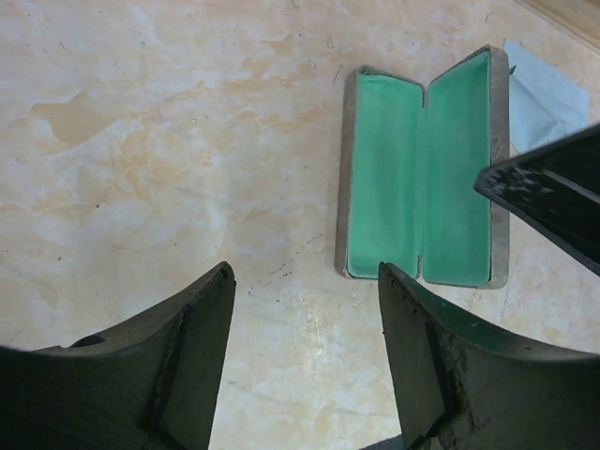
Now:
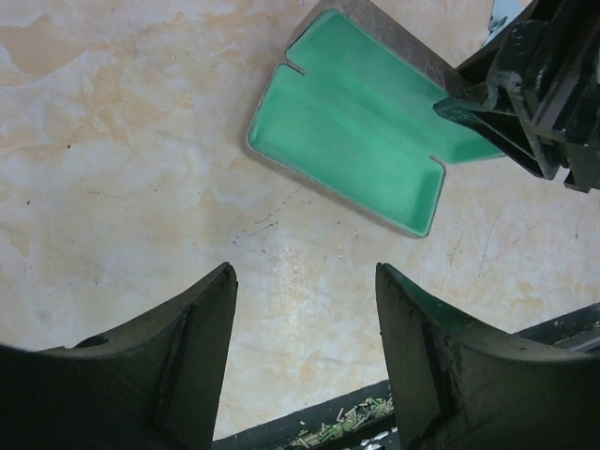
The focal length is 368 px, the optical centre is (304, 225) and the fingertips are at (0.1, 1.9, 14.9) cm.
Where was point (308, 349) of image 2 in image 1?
[323, 399]
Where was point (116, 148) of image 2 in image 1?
[140, 206]
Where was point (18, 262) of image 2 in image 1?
[47, 314]
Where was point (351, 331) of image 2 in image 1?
[366, 381]
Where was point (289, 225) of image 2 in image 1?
[302, 275]
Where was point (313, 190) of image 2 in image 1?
[326, 240]
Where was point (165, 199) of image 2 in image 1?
[184, 252]
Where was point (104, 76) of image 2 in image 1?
[131, 141]
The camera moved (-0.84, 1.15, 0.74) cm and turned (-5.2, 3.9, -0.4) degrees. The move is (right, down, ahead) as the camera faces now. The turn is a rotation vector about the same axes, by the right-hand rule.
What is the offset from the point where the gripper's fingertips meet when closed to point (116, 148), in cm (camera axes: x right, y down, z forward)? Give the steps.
In image 1: (140, 206)
Lens distortion: small
With the camera's turn undone = (140, 206) rotated by (5.2, -3.9, 0.4) degrees = (108, 170)
Shift in y = 170 - 148 = 22 px
Pixels from centre = 170 - 225 = -55 px
Depth = (focal length · move down - pixels from centre · move ahead) / shift = (368 · 1.15 - (-55) · 0.74) / 22 = (423.2 - (-40.7)) / 22 = 463.9 / 22 = 21.1 cm
Right of the camera = (x - centre x) · depth / focal length = (116 - 304) · 21.1 / 368 = -10.8 cm
Down from the camera = (y - centre y) · depth / focal length = (148 - 225) · 21.1 / 368 = -4.4 cm
From the fingertips = (right, down, depth) - fingertips = (-10.8, -4.4, 21.1) - (0.1, 1.9, 14.9) = (-10.9, -6.3, 6.2) cm
Would closing now pinch that exact spot? no
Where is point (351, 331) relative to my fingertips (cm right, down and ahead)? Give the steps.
In image 1: (366, 381)
Lens distortion: small, but there's too little parallax to triangulate reliably
Depth by eye ≈ 28.1 cm
Right of the camera = (x - centre x) · depth / focal length = (351 - 304) · 28.1 / 368 = 3.6 cm
Down from the camera = (y - centre y) · depth / focal length = (331 - 225) · 28.1 / 368 = 8.1 cm
From the fingertips = (right, down, depth) - fingertips = (3.6, 8.1, 28.1) - (0.1, 1.9, 14.9) = (3.5, 6.2, 13.2) cm
Would closing now pinch that exact spot? no
